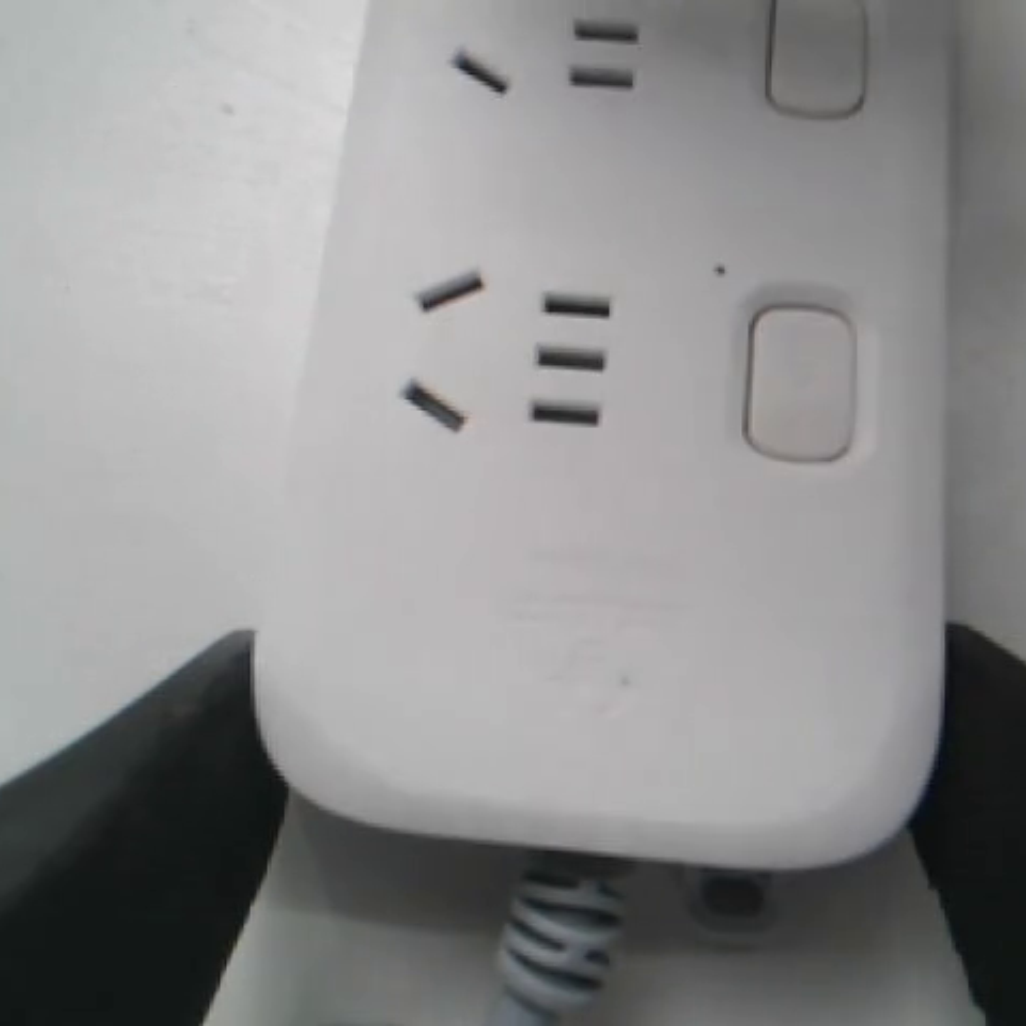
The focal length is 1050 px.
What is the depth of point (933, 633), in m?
0.11
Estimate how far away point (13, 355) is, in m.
0.15
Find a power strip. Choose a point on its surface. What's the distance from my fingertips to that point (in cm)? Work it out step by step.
Where the fingertips would meet: pixel (602, 746), depth ≈ 12.0 cm
Power strip: pixel (593, 494), depth ≈ 11.0 cm
Forward = object depth − fingertip depth = 11.0 − 12.0 = -1.0 cm
Right of the fingertips ≈ -0.1 cm
Down from the fingertips ≈ -2.9 cm
Total distance = √(forward² + right² + down²) = √((-1.0)² + (-0.1)² + (-2.9)²) = 3.1 cm
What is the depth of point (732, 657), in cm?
10.5
